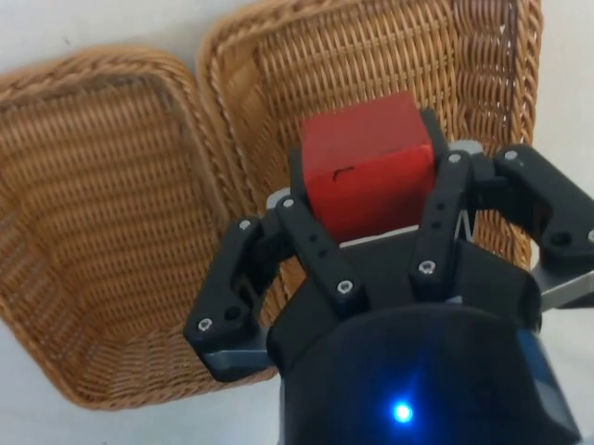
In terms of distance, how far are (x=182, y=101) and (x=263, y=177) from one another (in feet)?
0.244

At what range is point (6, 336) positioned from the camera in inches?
20.36

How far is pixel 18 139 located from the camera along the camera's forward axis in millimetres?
389

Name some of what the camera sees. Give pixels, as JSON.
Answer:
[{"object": "red cube", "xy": [369, 177]}]

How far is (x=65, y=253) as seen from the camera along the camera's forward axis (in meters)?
0.452

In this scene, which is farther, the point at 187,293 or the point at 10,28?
the point at 187,293

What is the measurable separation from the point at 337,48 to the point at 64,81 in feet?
0.541

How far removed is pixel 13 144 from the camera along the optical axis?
0.391 meters

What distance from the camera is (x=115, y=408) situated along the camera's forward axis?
19.27 inches

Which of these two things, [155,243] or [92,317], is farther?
[92,317]

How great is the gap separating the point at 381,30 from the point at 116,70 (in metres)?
0.165

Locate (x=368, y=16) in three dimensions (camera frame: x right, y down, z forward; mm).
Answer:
(43, -135, 354)

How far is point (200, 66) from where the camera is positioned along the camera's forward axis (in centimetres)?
30.9

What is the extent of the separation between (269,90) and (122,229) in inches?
6.43

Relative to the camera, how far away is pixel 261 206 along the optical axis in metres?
0.366

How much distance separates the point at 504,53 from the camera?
1.113ft

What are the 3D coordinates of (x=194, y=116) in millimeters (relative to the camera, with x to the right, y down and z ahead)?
(-62, -69, 333)

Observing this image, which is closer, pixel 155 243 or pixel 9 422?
pixel 155 243
